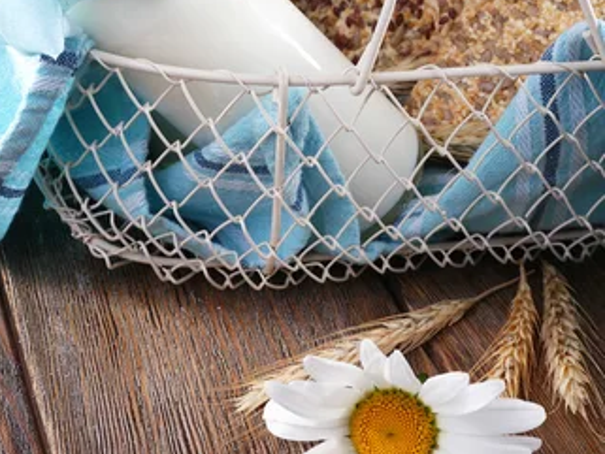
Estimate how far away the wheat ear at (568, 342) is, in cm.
82.2
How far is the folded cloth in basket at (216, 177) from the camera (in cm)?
86.5
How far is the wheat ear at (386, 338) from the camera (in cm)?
83.1
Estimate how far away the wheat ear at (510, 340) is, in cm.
82.1
